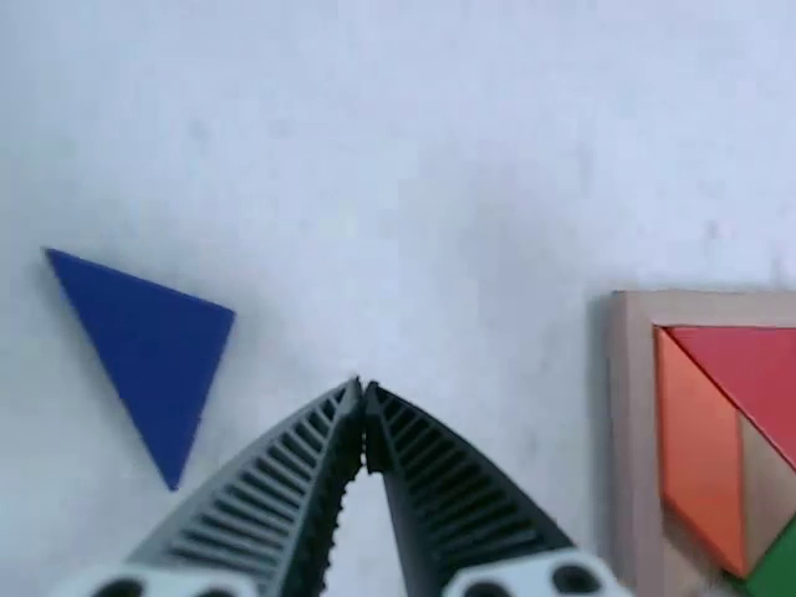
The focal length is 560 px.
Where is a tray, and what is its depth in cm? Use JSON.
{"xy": [627, 423], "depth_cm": 15.7}
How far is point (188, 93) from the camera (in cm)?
14.8
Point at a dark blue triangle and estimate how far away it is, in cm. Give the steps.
Pixel: (143, 343)
Edge pixels: (106, 372), (225, 308)
Apparent size = √((225 − 106)² + (372 − 308)²) = 135 px
True size ≈ 3.1 cm
Distance = focal length × true size / apparent size = 560 × 3.1 / 135 = 12.9 cm
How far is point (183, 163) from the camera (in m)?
0.147
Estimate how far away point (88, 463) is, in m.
0.140
